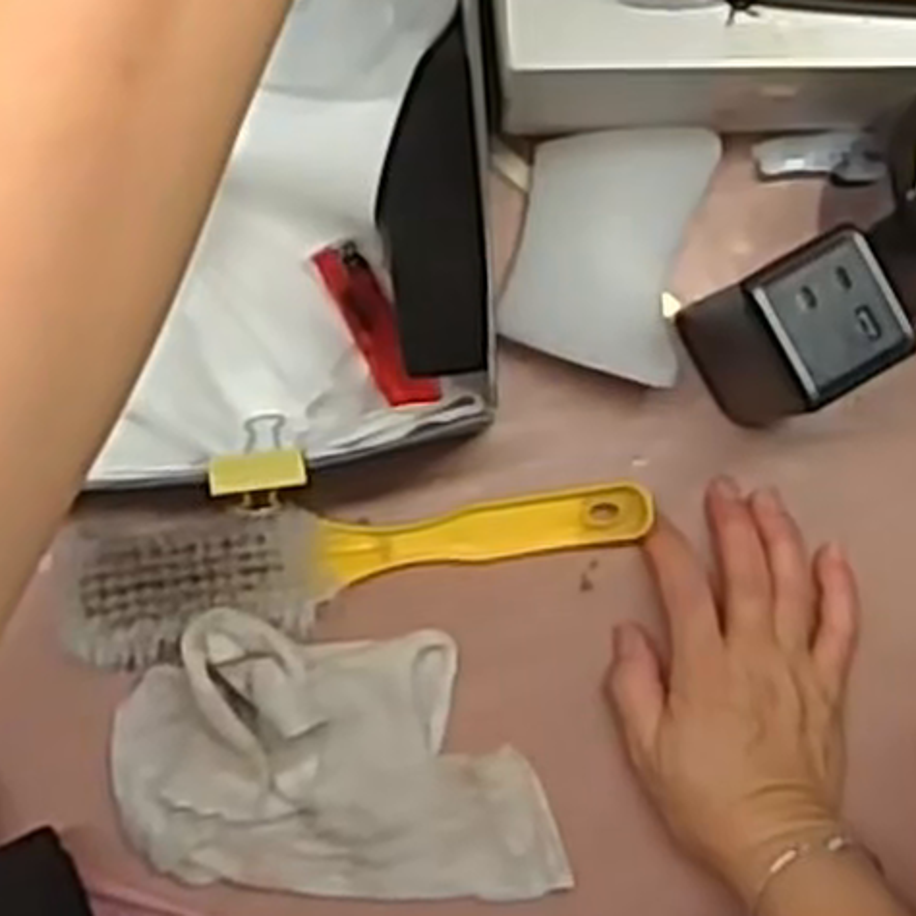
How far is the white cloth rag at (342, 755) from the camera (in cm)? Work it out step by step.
Edge pixels: (109, 752), (543, 787)
Physical size parallel to the image plane ≈ 17.2 cm
Apparent size = √((543 − 109)² + (787 − 752)²) = 435 px
Focal length ≈ 1550 px
Depth = focal length × physical size ÷ apparent size = 1550 × 17.2 ÷ 435 = 61.3 cm
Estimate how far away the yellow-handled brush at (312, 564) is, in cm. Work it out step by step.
Edge pixels: (55, 565), (653, 526)
Physical size parallel to the image plane ≈ 24.2 cm
Apparent size = √((653 − 55)² + (565 − 526)²) = 599 px
Depth = focal length × physical size ÷ apparent size = 1550 × 24.2 ÷ 599 = 62.6 cm
